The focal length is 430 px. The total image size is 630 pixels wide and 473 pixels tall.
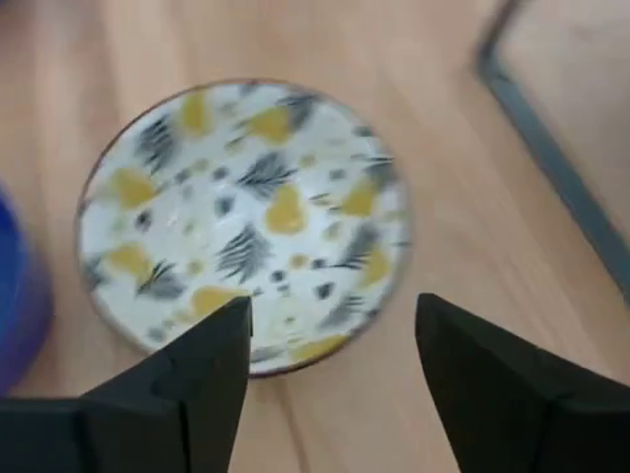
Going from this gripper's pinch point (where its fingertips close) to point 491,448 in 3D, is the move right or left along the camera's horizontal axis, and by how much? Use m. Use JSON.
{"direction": "right", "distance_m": 0.027}

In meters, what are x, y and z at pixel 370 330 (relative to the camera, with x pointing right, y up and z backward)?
(0.024, -0.042, -0.191)

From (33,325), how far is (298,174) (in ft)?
0.429

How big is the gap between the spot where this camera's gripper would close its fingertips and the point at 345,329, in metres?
0.034

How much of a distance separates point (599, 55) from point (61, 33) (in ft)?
1.101

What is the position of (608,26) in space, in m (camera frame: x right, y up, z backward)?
(0.188, 0.135, -0.282)

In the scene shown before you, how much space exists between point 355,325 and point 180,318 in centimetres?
7.2

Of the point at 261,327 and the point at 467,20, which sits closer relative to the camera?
the point at 261,327

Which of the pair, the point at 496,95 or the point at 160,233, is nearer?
the point at 160,233

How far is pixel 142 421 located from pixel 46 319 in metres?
0.166

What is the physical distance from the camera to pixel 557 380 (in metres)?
0.065

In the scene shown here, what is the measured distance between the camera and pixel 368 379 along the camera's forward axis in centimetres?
18.2

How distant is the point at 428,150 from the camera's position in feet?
0.759

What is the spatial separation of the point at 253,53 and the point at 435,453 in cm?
23.6

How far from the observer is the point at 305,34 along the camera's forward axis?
0.268 meters

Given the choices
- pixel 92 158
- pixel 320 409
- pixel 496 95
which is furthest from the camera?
pixel 496 95

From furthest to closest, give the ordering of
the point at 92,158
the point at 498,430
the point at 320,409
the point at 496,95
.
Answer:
the point at 496,95
the point at 92,158
the point at 320,409
the point at 498,430

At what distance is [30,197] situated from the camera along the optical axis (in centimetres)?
21.0

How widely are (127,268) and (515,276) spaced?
0.574 ft

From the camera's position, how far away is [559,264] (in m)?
0.213

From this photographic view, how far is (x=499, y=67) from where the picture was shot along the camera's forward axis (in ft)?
0.851

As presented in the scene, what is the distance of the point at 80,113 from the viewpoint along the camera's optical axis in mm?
233

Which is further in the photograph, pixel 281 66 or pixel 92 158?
pixel 281 66

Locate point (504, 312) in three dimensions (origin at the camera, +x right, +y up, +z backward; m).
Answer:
(0.087, -0.035, -0.200)

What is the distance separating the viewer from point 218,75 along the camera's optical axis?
252 millimetres

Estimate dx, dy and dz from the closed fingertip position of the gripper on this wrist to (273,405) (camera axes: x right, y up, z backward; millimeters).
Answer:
(-21, -51, -65)

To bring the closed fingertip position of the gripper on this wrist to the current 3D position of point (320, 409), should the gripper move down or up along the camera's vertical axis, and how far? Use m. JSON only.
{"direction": "down", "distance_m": 0.053}
